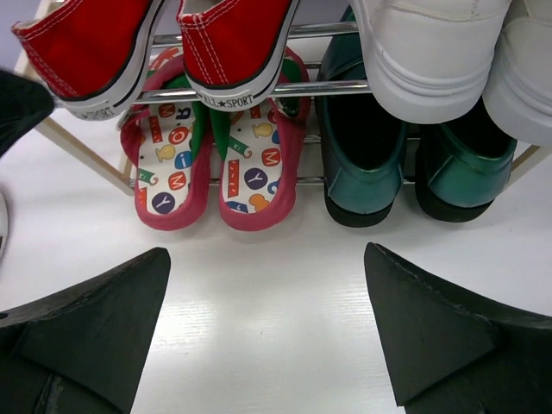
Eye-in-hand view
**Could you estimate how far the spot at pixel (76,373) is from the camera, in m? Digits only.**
0.081

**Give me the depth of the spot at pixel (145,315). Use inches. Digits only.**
4.8

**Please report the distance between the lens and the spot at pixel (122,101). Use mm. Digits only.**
242

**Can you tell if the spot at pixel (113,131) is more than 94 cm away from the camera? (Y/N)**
N

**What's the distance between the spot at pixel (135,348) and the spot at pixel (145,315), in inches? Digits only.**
0.5

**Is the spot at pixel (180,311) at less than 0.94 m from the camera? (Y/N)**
Y

